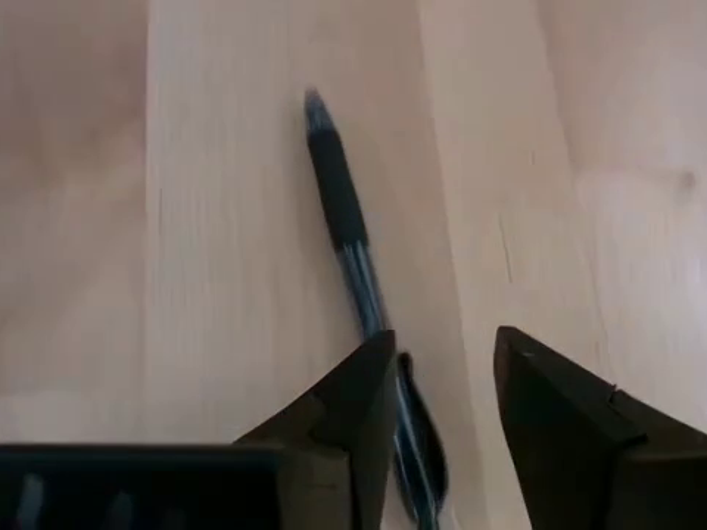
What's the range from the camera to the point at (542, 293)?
Looks like 0.149 meters.
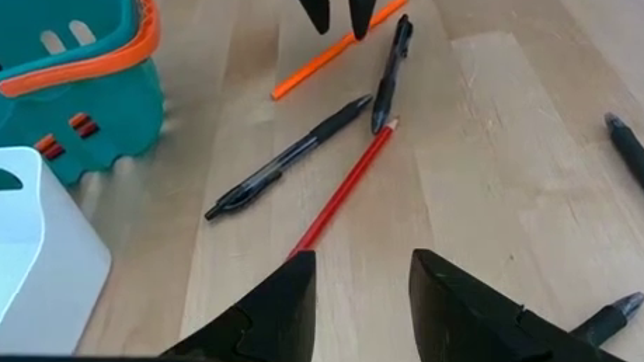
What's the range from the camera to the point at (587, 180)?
Looks like 0.255 meters.
